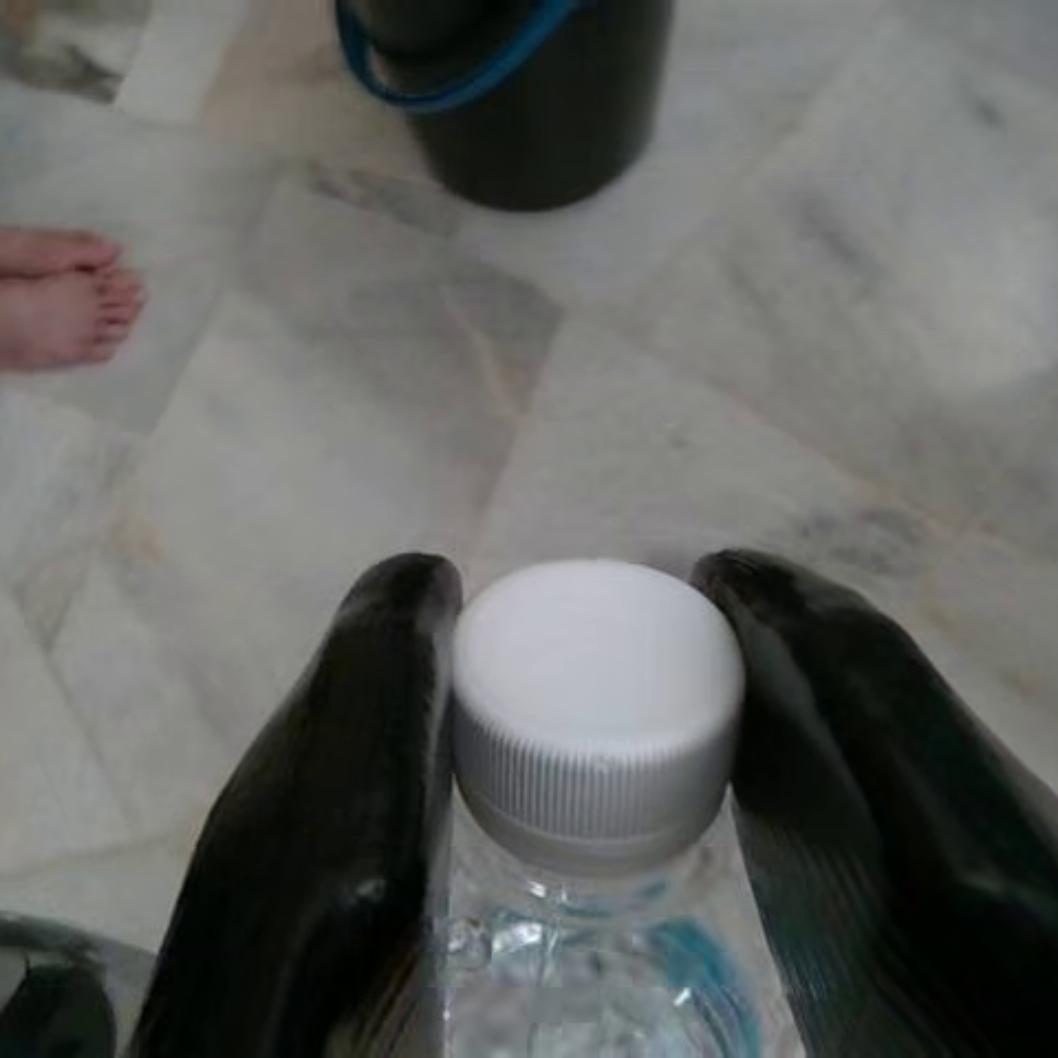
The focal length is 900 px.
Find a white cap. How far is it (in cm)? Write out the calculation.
Position in the image: (598, 706)
Opposite edges: (599, 560), (599, 876)
Size in pixels = 876 − 560 = 316 px
Real size ≈ 3.0 cm
Distance = focal length × real size ÷ size in pixels = 900 × 3.0 ÷ 316 = 8.5 cm
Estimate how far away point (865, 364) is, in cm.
71.9
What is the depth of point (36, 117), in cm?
96.2
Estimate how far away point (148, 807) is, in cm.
74.4
